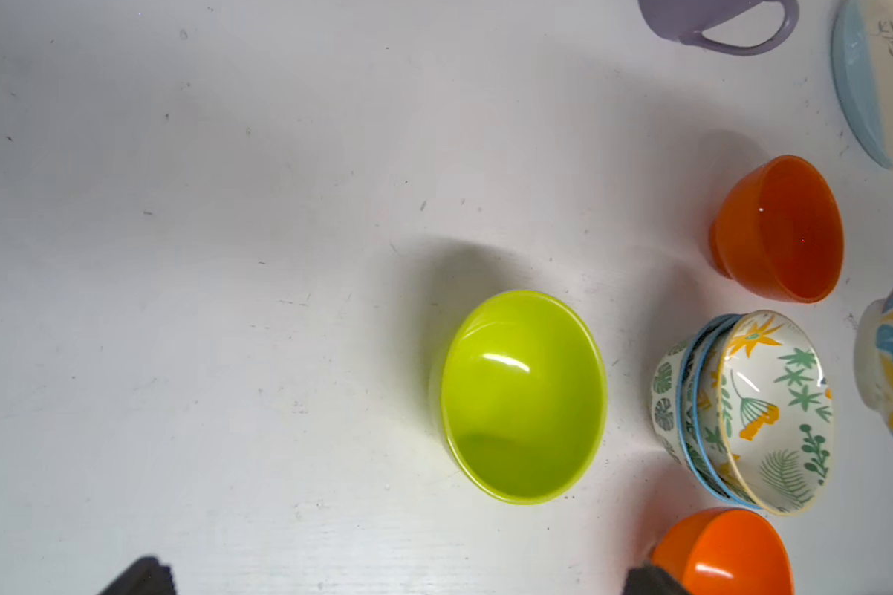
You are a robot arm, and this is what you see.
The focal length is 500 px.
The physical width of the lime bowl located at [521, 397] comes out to 10 cm.
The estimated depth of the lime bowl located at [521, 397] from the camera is 33 cm.
